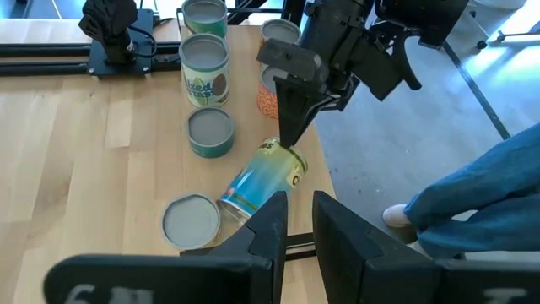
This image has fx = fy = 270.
(1) From the camera's perspective on the wrist, up or down to point at the white-and-green can @ 203,51?
Solution: up
(2) which closer to fingertip, the red-orange can @ 267,98 or the blue-and-yellow can @ 272,173
Solution: the blue-and-yellow can
(3) Tell me the gap between the fingertips and the short green tin @ 211,125.
Solution: 282 mm
(4) From the tips of the fingers, how far forward along the approach axis is the white-and-green can @ 203,51?
Solution: 286 mm
(5) What is the lateral distance, with direction, from the gripper tips to the white-and-green can @ 203,51?
Solution: left: 101 mm
